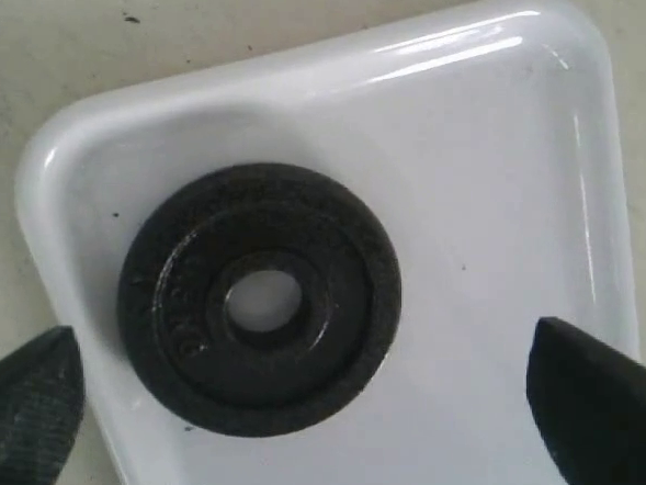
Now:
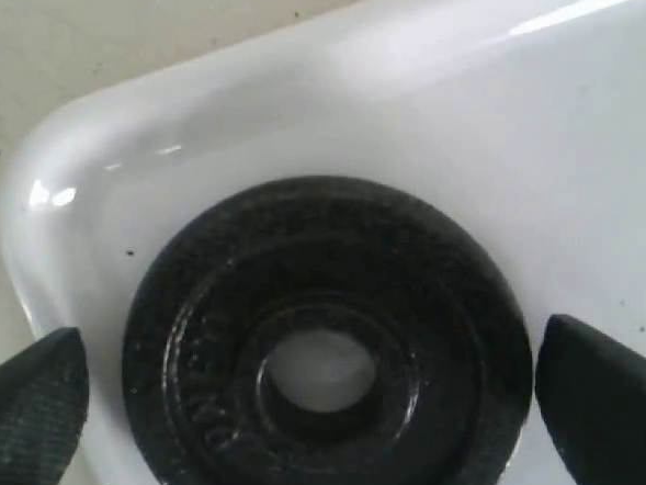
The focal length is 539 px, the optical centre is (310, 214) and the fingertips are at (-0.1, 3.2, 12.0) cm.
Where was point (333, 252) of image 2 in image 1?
[278, 214]
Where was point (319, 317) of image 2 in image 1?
[269, 260]
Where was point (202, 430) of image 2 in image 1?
[178, 343]
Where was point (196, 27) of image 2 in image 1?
[175, 50]
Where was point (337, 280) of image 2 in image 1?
[280, 233]
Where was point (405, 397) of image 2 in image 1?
[323, 315]
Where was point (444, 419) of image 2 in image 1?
[348, 329]
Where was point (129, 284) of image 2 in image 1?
[116, 238]
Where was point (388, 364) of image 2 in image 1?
[315, 293]
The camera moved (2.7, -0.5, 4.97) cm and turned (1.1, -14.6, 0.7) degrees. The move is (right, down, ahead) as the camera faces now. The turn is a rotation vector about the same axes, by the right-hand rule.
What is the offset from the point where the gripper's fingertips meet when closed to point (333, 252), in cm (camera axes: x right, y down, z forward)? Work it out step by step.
Same point in image 1: (278, 214)
Lens distortion: small
Without the rotation = (278, 214) rotated by (-1.1, 14.6, -0.7) degrees = (417, 224)
Shift in x = 417 - 333 = 84 px
Pixels from centre = 417 - 310 = 107 px
Depth = (focal length * move right - pixels from centre * move ahead) / shift = (539 * 2.7 - 107 * 4.97) / 84 = (1455.3 - 531.79) / 84 = 923.51 / 84 = 11.0 cm
Right of the camera = (x - centre x) * depth / focal length = (333 - 310) * 11.0 / 539 = 0.5 cm
Down from the camera = (y - centre y) * depth / focal length = (252 - 214) * 11.0 / 539 = 0.8 cm
Offset = (right, down, depth) - fingertips = (0.5, 0.8, 11.0) - (-0.1, 3.2, 12.0) = (0.6, -2.4, -1.0) cm
Is that point where the fingertips would close? no
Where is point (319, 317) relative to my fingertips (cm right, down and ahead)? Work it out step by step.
Same point in image 1: (269, 260)
Lens distortion: small
Without the rotation = (269, 260) rotated by (-1.1, 14.6, -0.7) degrees = (408, 271)
Shift in x = 408 - 319 = 89 px
Pixels from centre = 408 - 310 = 98 px
Depth = (focal length * move right - pixels from centre * move ahead) / shift = (539 * 2.7 - 98 * 4.97) / 89 = (1455.3 - 487.06) / 89 = 968.24 / 89 = 10.9 cm
Right of the camera = (x - centre x) * depth / focal length = (319 - 310) * 10.9 / 539 = 0.2 cm
Down from the camera = (y - centre y) * depth / focal length = (317 - 214) * 10.9 / 539 = 2.1 cm
Offset = (right, down, depth) - fingertips = (0.2, 2.1, 10.9) - (-0.1, 3.2, 12.0) = (0.3, -1.1, -1.1) cm
Is that point where the fingertips would close? maybe
